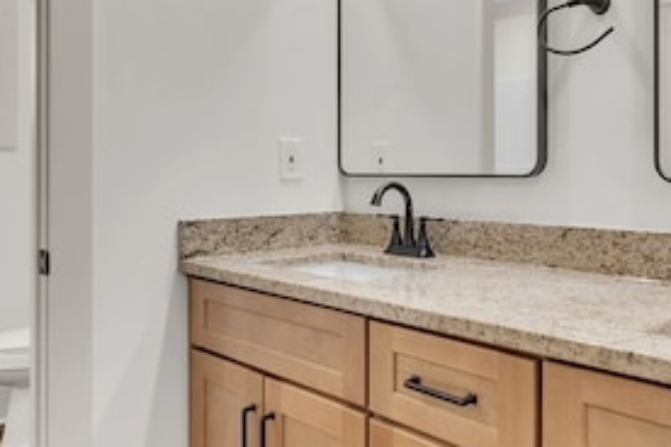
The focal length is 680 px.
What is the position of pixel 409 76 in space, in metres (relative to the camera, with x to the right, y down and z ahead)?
(0.23, -0.43, 1.96)

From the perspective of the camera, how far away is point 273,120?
6.66ft

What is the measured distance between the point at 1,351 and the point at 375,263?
1.69 meters

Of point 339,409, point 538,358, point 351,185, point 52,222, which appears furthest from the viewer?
point 351,185

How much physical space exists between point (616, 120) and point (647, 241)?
0.29 metres

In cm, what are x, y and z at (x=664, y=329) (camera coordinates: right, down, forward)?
(51, 16, 100)

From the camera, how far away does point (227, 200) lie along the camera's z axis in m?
1.95

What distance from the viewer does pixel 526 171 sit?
5.44ft

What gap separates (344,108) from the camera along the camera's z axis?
85.0 inches

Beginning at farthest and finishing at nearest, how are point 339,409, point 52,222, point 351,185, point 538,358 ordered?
1. point 351,185
2. point 52,222
3. point 339,409
4. point 538,358

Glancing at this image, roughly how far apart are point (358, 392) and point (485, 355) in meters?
0.33

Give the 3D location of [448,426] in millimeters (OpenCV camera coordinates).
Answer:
(193, 333, 1114)

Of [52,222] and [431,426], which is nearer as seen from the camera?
[431,426]

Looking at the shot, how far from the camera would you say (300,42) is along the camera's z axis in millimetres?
2085

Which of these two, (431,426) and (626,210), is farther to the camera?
(626,210)

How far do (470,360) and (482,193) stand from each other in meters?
0.81

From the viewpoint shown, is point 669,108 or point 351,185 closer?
point 669,108

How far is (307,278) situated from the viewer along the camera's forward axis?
5.01ft

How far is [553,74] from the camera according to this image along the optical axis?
1616 millimetres

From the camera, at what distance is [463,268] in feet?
5.41

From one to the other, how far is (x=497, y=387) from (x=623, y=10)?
3.09 ft

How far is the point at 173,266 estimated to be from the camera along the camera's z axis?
1867 mm

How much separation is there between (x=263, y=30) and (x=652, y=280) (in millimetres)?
1272
